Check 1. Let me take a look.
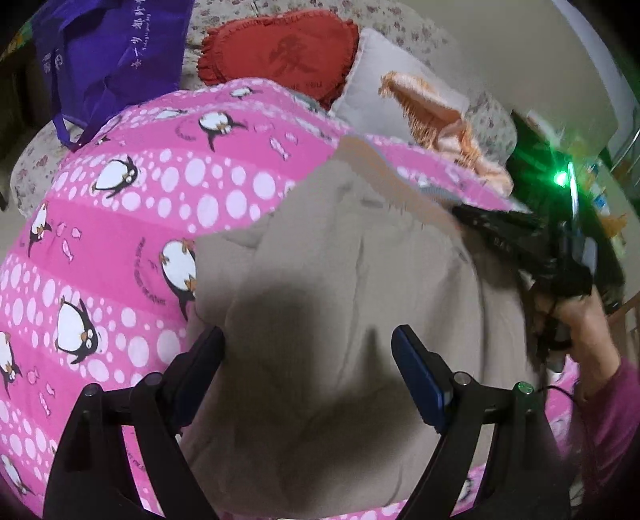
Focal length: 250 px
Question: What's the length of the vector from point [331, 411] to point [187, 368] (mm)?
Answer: It comes to 72mm.

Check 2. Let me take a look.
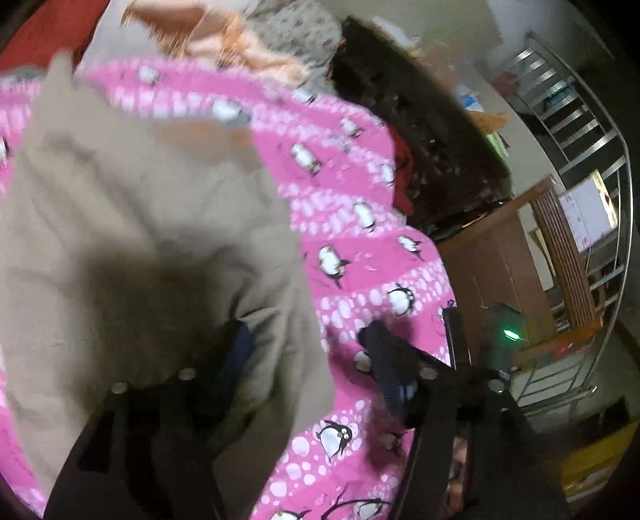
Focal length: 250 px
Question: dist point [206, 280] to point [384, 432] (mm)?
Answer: Estimated: 294mm.

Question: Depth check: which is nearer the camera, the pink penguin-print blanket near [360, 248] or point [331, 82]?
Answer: That would be the pink penguin-print blanket near [360, 248].

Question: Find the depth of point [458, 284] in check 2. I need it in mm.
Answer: Looks like 540mm.

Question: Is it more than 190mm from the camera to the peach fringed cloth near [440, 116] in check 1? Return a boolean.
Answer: true

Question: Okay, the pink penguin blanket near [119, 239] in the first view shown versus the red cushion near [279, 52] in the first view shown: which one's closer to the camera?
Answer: That's the pink penguin blanket.

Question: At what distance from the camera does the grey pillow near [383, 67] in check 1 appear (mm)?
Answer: The depth is 457mm.

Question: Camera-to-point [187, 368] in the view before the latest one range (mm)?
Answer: Estimated at 75mm.

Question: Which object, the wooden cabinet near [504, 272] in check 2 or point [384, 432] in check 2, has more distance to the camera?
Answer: The wooden cabinet near [504, 272] in check 2, I'd say.

